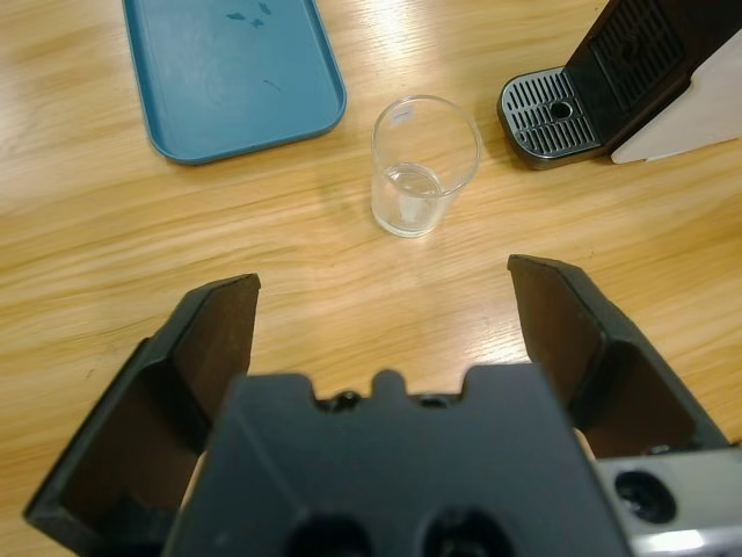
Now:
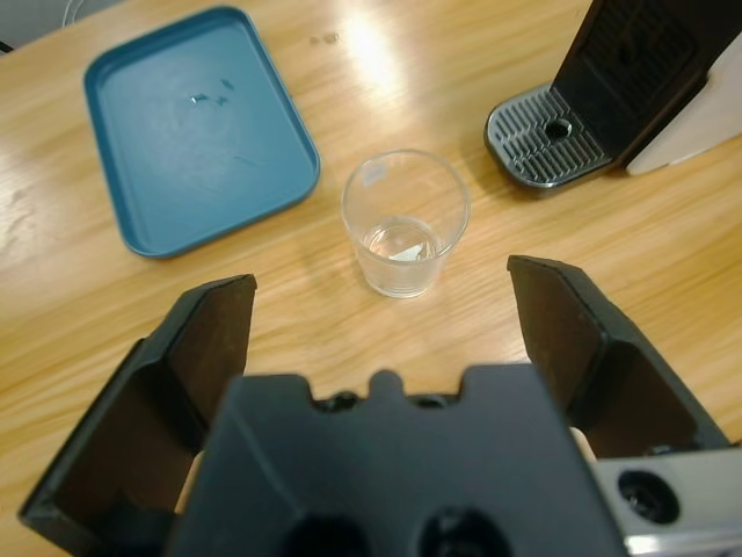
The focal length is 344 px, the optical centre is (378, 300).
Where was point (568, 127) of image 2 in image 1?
[569, 109]
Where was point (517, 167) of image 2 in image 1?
[521, 137]
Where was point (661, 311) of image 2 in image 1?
[615, 280]
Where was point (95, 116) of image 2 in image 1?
[130, 16]
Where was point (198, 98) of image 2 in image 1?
[235, 16]
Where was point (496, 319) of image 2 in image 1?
[480, 267]
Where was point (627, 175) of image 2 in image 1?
[611, 162]
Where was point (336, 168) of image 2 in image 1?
[359, 110]
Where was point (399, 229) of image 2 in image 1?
[410, 175]
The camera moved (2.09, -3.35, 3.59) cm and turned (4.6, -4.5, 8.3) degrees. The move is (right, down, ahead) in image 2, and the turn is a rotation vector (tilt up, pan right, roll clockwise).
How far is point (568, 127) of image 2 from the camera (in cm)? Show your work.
In image 1: (569, 109)
Lens distortion: small
Corrected for the turn = (569, 109) rotated by (-4.6, 4.5, -8.3) degrees = (568, 109)
Shift in y = 109 − 127 = -18 px
Pixels from centre = 109 − 300 = -191 px
Depth = (focal length × move down − pixels from centre × move ahead) ÷ shift = (344 × (-3.35) − (-191) × 3.59) ÷ (-18) = (-1152.4 − (-685.69)) ÷ (-18) = -466.71 ÷ (-18) = 25.9 cm
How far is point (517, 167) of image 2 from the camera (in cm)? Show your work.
In image 1: (521, 137)
Lens distortion: small
Corrected for the turn = (521, 137) rotated by (-4.6, 4.5, -8.3) degrees = (524, 144)
Shift in y = 144 − 167 = -23 px
Pixels from centre = 144 − 300 = -156 px
Depth = (focal length × move down − pixels from centre × move ahead) ÷ shift = (344 × (-3.35) − (-156) × 3.59) ÷ (-23) = (-1152.4 − (-560.04)) ÷ (-23) = -592.36 ÷ (-23) = 25.8 cm
